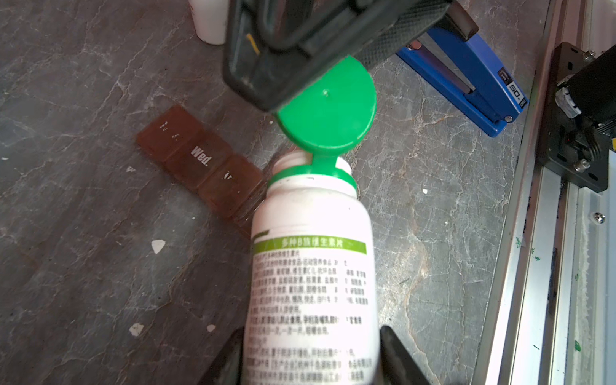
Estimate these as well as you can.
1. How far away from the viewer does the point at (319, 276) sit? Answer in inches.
3.1 inches
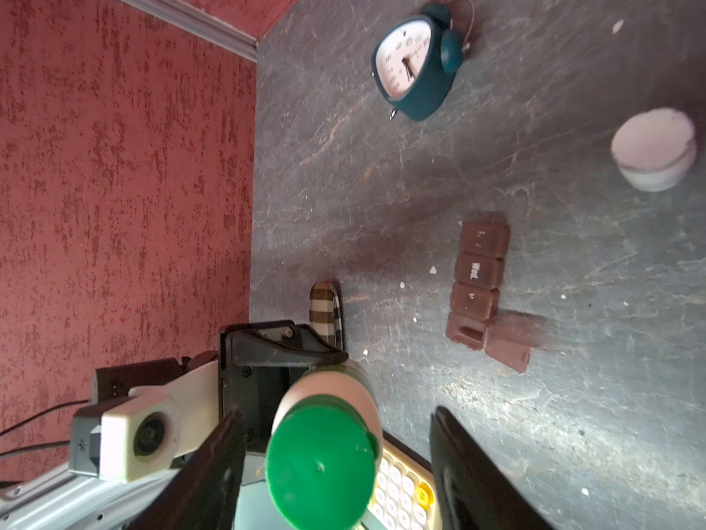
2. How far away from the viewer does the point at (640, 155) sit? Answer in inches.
7.1 inches
